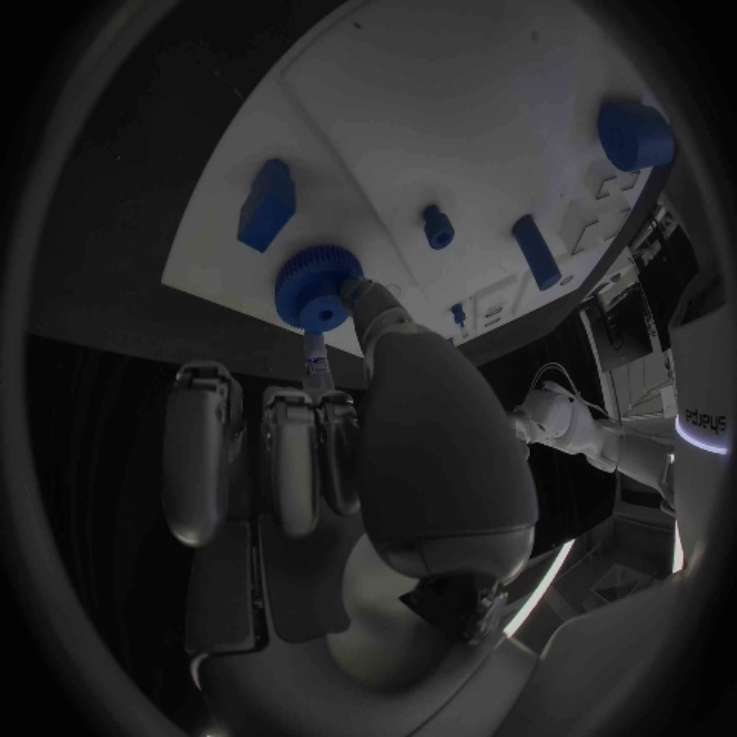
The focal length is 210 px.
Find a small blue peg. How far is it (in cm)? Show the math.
Location: (438, 229)
Opposite edges: (427, 208), (446, 246)
Size in pixels = √((446 - 427)² + (246 - 208)²) = 42 px
Physical size ≈ 1.8 cm
Depth = focal length × physical size / size in pixels = 210 × 1.8 / 42 = 9.0 cm
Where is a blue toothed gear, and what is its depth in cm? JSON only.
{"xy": [318, 286], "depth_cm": 11.9}
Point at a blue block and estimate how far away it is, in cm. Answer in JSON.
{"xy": [263, 204], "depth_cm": 5.6}
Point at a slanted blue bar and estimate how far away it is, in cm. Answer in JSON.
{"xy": [536, 251], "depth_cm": 9.0}
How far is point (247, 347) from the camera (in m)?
0.193
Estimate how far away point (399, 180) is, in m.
0.072
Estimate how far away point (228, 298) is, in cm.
12.2
